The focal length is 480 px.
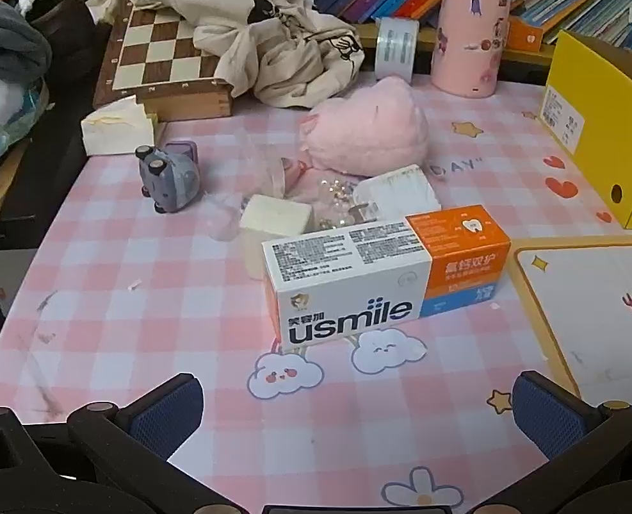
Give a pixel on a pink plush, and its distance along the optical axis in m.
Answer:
[368, 129], 0.369 m

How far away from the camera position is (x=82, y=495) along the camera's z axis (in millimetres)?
61

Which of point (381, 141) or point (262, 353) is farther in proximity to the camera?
point (381, 141)

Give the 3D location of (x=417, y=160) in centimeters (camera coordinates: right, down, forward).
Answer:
(8.4, -8.1, 38.8)

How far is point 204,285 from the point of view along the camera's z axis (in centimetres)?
32.2

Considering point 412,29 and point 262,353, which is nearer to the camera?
point 262,353

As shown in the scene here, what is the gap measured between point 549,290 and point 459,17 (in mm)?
357

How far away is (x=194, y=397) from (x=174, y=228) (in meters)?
0.253

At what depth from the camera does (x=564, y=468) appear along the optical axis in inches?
2.60

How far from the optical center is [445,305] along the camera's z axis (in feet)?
0.980

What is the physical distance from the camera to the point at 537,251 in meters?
0.351

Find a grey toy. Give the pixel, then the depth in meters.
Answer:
[170,177], 0.356 meters

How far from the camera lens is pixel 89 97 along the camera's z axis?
18.24 inches

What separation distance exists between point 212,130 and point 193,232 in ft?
0.544

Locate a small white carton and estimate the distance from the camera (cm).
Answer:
(401, 193), 34.8 cm

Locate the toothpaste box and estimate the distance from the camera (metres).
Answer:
[387,270], 0.261 metres

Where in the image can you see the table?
(153,280)

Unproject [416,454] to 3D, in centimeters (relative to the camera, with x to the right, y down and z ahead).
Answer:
(5.2, 10.4, 23.4)

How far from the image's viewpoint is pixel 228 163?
43.3cm

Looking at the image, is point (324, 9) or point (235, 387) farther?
point (324, 9)

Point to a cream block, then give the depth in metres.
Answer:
[273, 219], 0.290 metres

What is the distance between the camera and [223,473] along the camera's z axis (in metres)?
0.226

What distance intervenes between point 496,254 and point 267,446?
0.175 meters
